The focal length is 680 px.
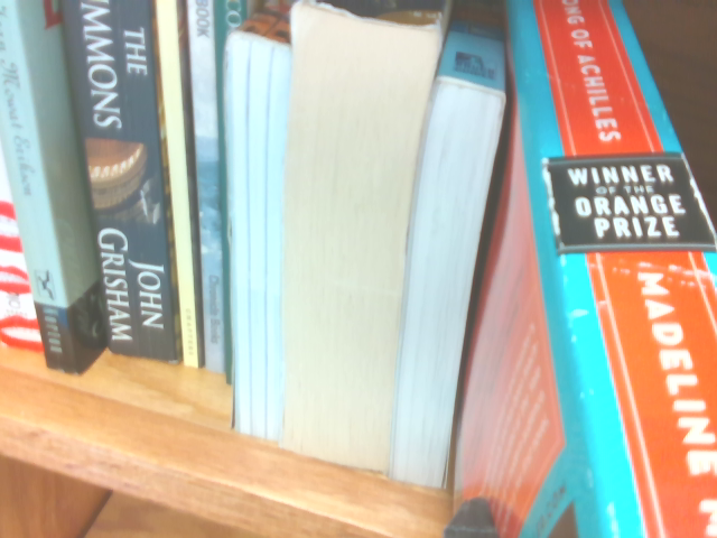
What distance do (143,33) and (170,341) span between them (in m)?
0.104

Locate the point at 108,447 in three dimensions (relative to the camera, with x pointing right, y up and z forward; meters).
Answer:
(-0.075, -0.055, 0.203)

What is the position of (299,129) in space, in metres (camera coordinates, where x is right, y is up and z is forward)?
(-0.014, 0.032, 0.163)

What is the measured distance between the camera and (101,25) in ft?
0.583

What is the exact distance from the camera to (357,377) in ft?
0.639

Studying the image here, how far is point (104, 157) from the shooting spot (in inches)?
7.86

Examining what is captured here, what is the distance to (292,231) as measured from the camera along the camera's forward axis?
0.581 ft

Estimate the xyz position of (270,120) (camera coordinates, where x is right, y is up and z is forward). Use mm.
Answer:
(-22, 34, 165)

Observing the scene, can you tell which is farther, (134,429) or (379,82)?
(134,429)

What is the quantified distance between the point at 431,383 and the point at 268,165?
0.249 ft

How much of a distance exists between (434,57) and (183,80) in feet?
0.242

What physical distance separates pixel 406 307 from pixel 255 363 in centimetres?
5.2

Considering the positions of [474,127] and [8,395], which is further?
[8,395]

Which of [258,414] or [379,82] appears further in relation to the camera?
[258,414]

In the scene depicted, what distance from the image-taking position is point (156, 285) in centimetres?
22.4

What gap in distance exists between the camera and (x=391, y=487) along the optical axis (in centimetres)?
20.5

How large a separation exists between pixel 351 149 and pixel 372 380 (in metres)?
0.069

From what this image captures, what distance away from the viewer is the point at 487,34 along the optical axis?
0.185 meters

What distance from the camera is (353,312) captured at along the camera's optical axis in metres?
0.185

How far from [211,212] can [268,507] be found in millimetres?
89

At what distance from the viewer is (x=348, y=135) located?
16.0cm
